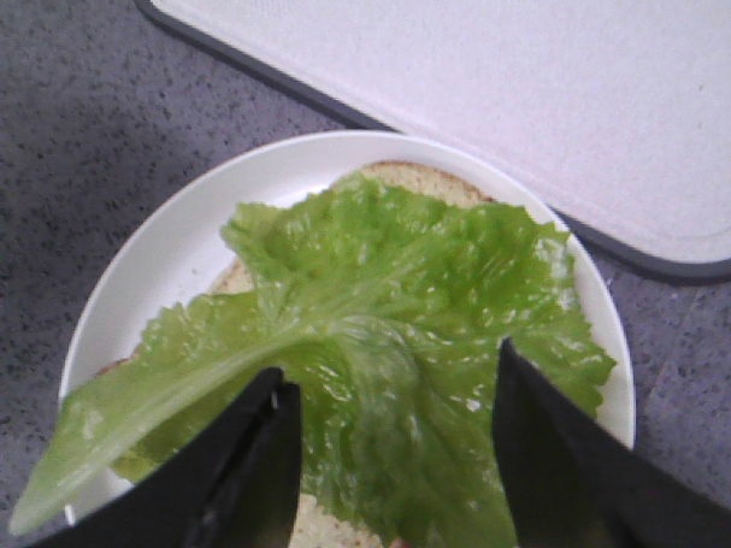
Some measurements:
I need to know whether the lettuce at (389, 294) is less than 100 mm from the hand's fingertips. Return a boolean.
true

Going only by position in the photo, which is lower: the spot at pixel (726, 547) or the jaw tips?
the spot at pixel (726, 547)

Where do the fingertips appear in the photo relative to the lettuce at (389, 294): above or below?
below

